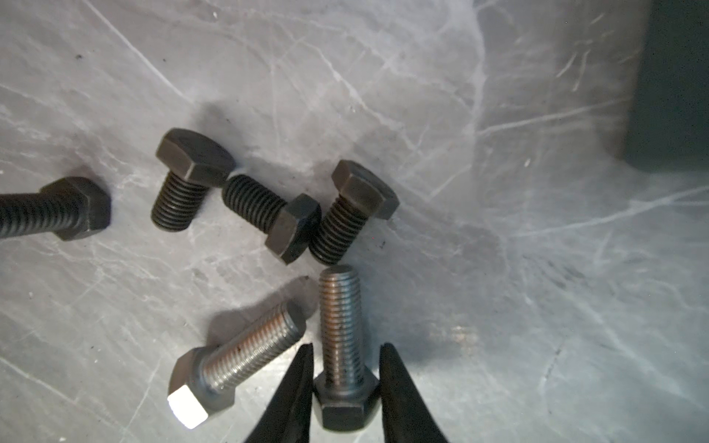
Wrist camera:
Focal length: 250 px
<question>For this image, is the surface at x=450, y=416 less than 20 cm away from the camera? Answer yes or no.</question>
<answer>yes</answer>
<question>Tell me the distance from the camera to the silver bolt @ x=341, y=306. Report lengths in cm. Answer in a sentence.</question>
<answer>The range from the camera to the silver bolt @ x=341, y=306 is 8.8 cm.</answer>
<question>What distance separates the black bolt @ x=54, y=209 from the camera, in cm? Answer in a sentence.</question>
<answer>The distance between the lens and the black bolt @ x=54, y=209 is 9.0 cm.</answer>
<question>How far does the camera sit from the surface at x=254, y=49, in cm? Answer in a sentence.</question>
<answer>In this image, the depth of the surface at x=254, y=49 is roughly 9.4 cm.</answer>
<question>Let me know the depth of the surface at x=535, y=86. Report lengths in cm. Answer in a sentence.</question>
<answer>The surface at x=535, y=86 appears at a camera distance of 8.8 cm.</answer>
